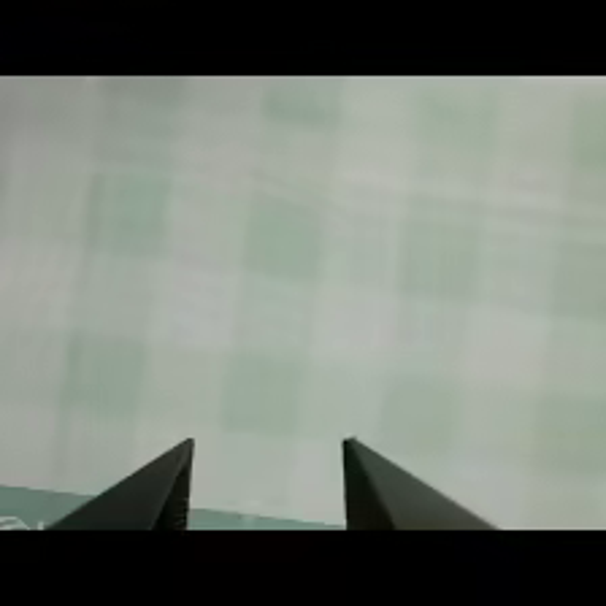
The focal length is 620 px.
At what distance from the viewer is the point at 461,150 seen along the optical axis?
0.322m

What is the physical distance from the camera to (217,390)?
0.310 meters

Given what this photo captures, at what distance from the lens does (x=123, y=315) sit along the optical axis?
309 millimetres

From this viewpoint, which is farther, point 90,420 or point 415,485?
point 90,420

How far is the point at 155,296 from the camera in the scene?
0.310m

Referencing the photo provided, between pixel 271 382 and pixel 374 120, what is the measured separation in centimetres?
14.5

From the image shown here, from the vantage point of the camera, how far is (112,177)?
311 mm

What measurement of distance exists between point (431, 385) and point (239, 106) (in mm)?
173

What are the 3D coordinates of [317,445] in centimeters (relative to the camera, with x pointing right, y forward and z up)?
(2.8, 31.2, -5.4)

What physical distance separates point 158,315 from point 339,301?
0.092 m

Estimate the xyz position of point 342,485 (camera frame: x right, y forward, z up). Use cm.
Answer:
(4.0, 31.2, -7.4)

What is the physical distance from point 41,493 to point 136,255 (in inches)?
4.95

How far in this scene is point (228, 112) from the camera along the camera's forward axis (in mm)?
316

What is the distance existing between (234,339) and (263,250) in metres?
0.048

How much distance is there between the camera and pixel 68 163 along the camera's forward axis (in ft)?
1.018

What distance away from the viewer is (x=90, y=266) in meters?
0.309

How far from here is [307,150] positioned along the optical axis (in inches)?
12.50

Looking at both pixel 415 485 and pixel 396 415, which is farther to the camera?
pixel 396 415

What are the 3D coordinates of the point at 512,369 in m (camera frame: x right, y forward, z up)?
(0.128, 0.319, -0.016)

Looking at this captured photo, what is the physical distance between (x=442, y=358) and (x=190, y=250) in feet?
0.457
